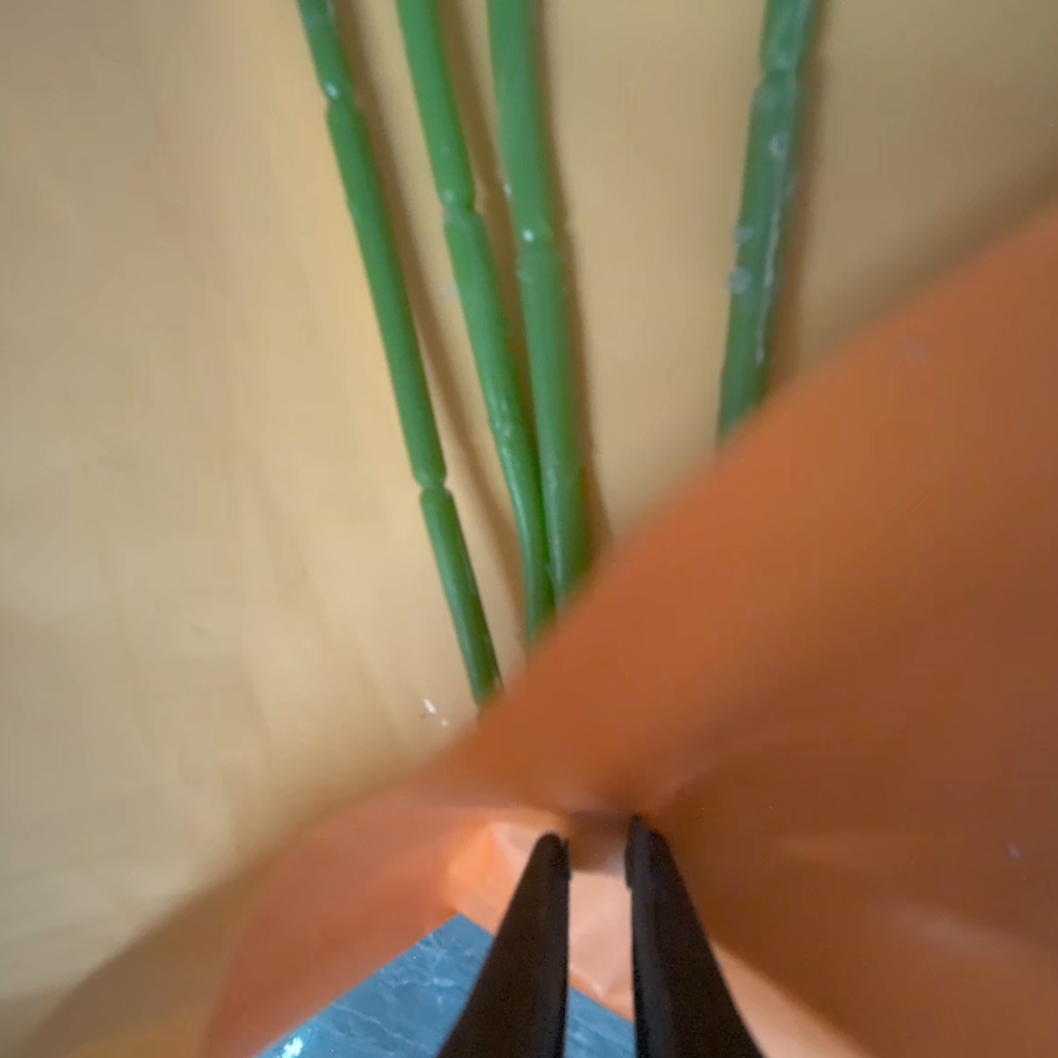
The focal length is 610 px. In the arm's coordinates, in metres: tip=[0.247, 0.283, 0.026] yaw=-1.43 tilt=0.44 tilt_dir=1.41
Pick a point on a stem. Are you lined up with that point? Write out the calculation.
Stem: pixel (350, 137)
Spot straight below the gripper: (594, 861)
Gap right in the picture ≈ -0.037 m
Gap up in the picture ≈ 0.097 m
Picture right, in the arm's axes = (cos(yaw), sin(yaw)) = (cos(-1.43), sin(-1.43)) = (0.140, -0.990)
Picture up, in the arm's axes = (-sin(yaw), cos(yaw)) = (0.990, 0.140)
Move = gap right × picture right + gap up × picture up = -0.037 × (0.140, -0.990) + 0.097 × (0.990, 0.140) = (0.091, 0.050) m
Goal = tip + move = (0.247, 0.283) + (0.091, 0.050) = (0.338, 0.333) m
Distance to move = √(0.091² + 0.050²) = 0.104 m
Lined up (within 0.02 m)? 0.104 ≥ 0.02, so no
